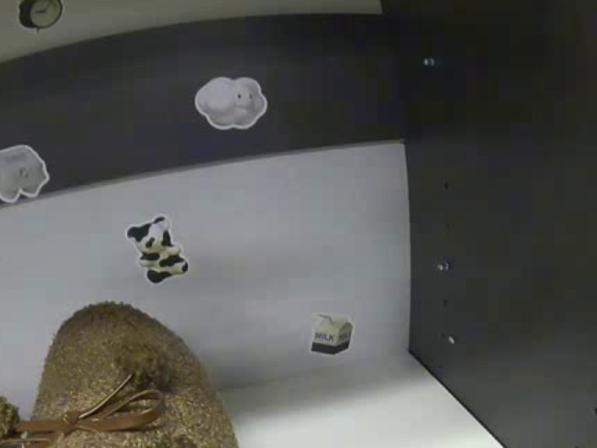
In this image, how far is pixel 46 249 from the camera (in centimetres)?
29.1

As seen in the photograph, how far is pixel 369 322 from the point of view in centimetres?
38.3

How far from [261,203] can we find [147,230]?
3.47 inches

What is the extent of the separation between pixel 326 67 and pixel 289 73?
0.030 meters

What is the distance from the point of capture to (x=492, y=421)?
0.886 ft

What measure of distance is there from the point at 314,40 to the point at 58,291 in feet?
0.963

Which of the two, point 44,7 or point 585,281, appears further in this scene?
point 44,7

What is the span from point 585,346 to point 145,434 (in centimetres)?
21.0

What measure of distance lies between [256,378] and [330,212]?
17.6 cm

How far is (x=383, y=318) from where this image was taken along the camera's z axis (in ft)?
1.266

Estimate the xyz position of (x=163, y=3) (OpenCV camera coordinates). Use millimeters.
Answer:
(-88, -186, 276)

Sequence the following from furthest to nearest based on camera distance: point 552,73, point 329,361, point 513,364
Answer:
1. point 329,361
2. point 513,364
3. point 552,73

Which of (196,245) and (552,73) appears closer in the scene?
(552,73)

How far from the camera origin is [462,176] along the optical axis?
0.928 feet

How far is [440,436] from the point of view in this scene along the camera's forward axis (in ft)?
0.925

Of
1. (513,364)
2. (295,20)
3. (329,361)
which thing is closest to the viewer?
(513,364)

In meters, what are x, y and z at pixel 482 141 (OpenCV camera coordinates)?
(0.115, -0.059, 0.253)

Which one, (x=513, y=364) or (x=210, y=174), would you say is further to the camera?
(x=210, y=174)

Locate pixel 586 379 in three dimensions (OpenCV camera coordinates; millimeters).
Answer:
(157, 83, 184)

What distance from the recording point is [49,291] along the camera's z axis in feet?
0.979

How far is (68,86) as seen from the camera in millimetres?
270

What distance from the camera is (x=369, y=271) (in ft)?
1.215

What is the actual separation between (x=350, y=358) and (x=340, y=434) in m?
0.099
